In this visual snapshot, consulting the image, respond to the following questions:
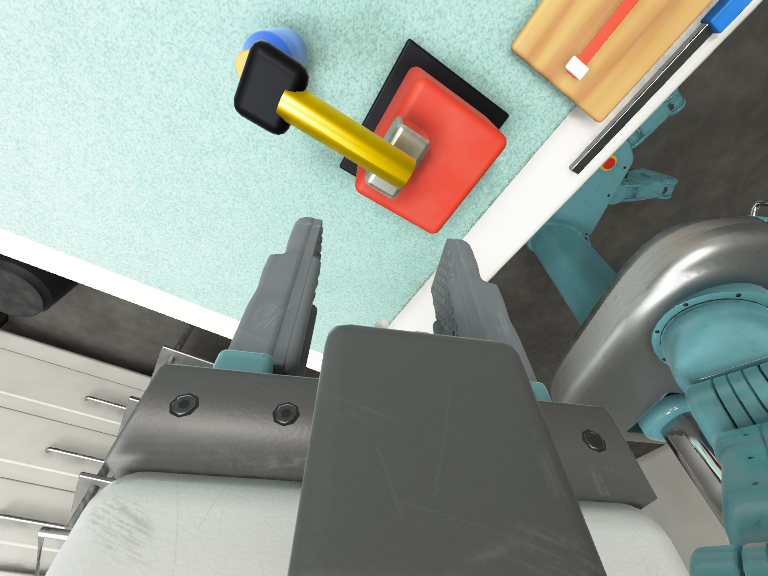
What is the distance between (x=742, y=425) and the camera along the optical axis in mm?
375

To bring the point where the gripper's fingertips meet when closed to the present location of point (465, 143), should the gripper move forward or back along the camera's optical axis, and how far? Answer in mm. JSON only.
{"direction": "forward", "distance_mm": 289}

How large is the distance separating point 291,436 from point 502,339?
0.07 meters

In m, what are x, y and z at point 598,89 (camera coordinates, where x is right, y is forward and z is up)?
(0.299, 0.505, 0.276)

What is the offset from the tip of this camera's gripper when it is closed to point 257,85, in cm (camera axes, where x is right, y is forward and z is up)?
(-11.2, 16.7, 16.7)

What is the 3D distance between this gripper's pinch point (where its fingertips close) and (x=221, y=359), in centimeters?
8.8

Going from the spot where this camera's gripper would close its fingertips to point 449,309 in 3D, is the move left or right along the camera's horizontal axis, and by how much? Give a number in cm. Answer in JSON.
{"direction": "right", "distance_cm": 2.6}

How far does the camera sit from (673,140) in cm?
131.1

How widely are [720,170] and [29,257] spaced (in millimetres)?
2121

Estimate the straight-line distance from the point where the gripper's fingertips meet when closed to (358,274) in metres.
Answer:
0.56

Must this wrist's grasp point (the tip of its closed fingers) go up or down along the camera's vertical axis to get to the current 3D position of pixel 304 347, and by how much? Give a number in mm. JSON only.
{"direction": "down", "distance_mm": 34}

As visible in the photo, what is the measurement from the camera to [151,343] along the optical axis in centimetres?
192.1

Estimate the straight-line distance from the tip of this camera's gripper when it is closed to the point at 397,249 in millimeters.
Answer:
524

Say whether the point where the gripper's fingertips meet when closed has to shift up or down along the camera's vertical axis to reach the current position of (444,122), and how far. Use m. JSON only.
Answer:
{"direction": "up", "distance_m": 0.183}

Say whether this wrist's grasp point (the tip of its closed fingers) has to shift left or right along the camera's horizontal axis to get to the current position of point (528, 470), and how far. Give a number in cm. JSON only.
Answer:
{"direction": "right", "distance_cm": 1.8}

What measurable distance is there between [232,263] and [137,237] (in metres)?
0.17

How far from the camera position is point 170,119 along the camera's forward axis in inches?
21.17

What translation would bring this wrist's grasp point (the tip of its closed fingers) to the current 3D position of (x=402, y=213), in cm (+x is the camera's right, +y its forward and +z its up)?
(2.7, 34.6, 9.0)

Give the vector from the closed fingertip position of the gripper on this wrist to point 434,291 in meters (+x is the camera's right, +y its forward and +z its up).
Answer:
(0.023, 0.000, -0.015)

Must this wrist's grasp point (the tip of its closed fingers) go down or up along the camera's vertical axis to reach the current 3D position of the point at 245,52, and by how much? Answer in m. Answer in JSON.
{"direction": "up", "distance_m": 0.210}
